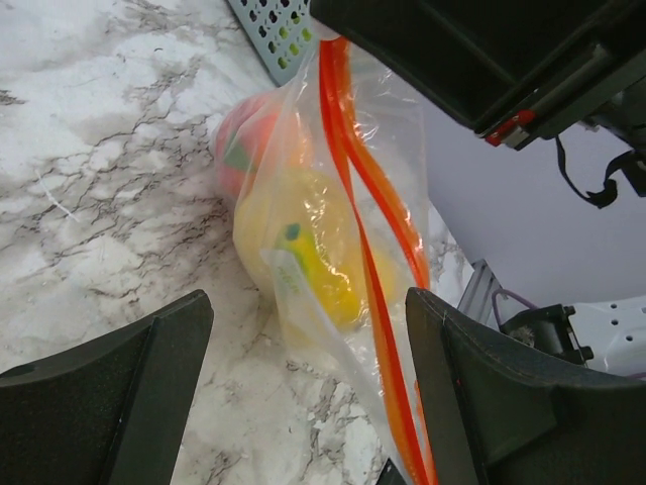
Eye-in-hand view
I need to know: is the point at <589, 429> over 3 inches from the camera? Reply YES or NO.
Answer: NO
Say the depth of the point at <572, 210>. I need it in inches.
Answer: 25.5
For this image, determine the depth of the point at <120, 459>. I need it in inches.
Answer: 3.2
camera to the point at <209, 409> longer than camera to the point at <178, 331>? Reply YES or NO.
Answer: YES
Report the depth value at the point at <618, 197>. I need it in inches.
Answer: 23.9
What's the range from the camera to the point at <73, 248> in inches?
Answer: 9.3
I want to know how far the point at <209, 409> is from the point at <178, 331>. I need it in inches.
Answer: 6.5
